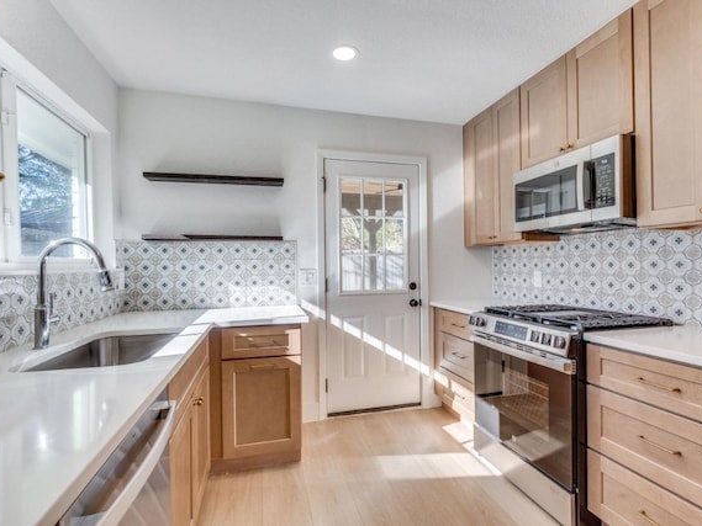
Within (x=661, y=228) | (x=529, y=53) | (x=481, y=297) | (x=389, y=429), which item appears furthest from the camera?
(x=481, y=297)

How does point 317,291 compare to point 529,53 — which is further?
point 317,291

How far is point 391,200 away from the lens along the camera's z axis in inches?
118

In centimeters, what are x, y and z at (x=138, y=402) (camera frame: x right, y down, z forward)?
(-49, 32, 88)

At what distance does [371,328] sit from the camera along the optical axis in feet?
9.60

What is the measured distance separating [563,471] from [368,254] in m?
1.83

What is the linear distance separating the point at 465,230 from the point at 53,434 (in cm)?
291

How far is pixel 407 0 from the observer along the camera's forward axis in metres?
1.67

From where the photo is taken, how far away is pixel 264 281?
2.74m

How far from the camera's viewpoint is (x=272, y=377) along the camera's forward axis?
2138 mm

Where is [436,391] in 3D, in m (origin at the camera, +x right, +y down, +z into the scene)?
(0.70, 1.05, 3.02)

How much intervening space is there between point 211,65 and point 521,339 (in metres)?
2.34

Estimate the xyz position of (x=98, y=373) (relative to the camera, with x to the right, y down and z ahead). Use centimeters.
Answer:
(-72, 32, 109)

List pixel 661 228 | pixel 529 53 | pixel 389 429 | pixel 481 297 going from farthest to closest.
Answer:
pixel 481 297
pixel 389 429
pixel 529 53
pixel 661 228

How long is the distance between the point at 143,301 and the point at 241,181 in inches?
40.9

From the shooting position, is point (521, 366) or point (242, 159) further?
point (242, 159)

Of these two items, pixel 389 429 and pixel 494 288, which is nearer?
pixel 389 429

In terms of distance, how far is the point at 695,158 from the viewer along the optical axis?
4.76ft

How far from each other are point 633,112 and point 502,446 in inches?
72.0

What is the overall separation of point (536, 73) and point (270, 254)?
2112 millimetres

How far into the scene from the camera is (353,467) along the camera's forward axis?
85.7 inches

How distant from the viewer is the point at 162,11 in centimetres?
177

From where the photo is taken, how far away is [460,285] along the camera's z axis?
10.3 ft
